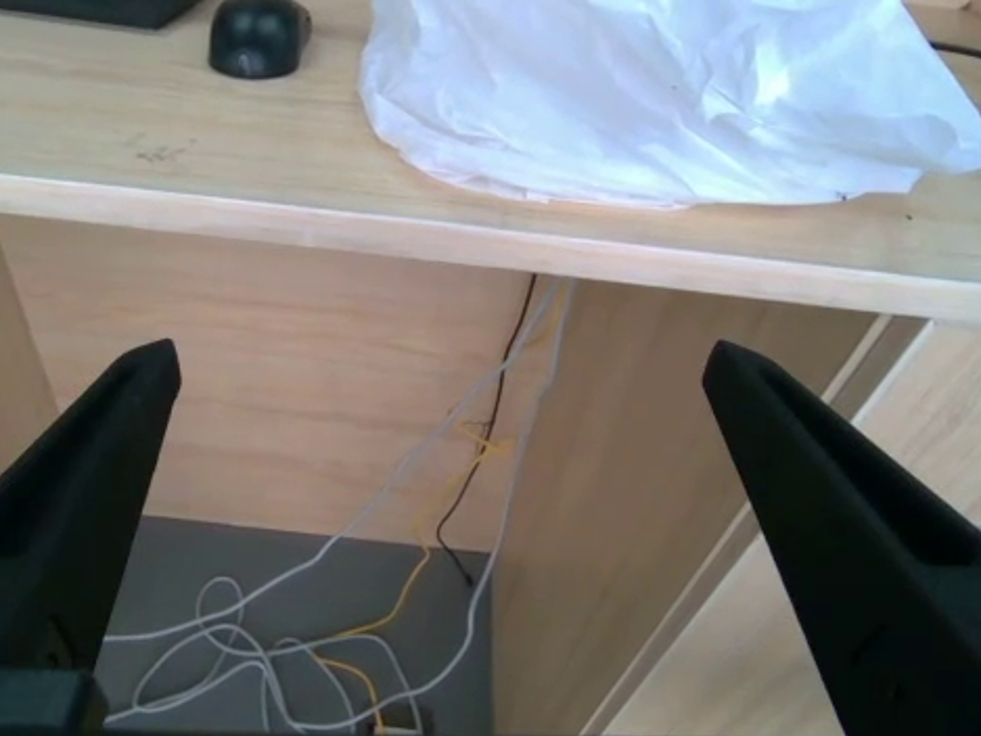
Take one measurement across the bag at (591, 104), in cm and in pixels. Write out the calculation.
Real size ≈ 23.5 cm
Opposite edges: (364, 104), (973, 104)
Size in pixels = 973 - 364 = 609 px
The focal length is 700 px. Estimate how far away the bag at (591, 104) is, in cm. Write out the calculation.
Depth = focal length * real size / size in pixels = 700 * 23.5 / 609 = 27.0 cm
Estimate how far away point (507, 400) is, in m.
0.96
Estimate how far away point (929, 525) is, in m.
0.09
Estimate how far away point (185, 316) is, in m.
0.92
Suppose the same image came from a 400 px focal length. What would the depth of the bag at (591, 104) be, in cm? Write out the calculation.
Depth = focal length * real size / size in pixels = 400 * 23.5 / 609 = 15.4 cm
